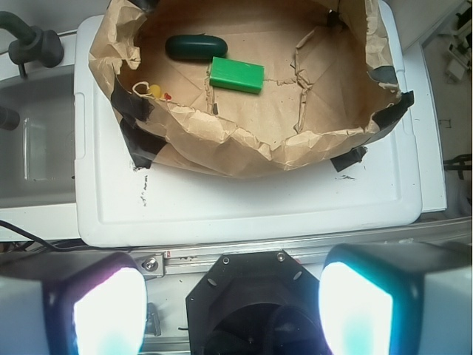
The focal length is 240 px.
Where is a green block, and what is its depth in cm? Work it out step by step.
Position in the image: (236, 75)
Opposite edges: (210, 70), (263, 81)
Span in pixels = √((263 − 210)² + (81 − 70)²) = 54 px
Actual span ≈ 7.1 cm
Depth = focal length × actual span / span in pixels = 240 × 7.1 / 54 = 31.6 cm
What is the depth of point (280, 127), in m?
0.316
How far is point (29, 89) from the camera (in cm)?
38.8
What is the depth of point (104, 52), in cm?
21.1
